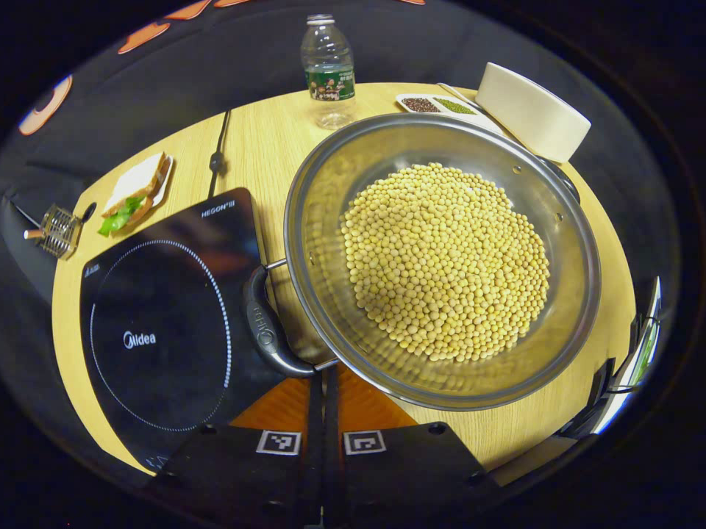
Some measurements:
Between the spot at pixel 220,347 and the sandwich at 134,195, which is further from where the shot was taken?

The sandwich at 134,195.

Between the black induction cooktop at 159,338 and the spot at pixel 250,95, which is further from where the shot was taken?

The spot at pixel 250,95.

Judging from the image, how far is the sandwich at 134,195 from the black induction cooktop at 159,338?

~23.7 centimetres.

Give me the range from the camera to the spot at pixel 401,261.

~18.2 centimetres.

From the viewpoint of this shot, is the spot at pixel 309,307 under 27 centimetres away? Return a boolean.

True

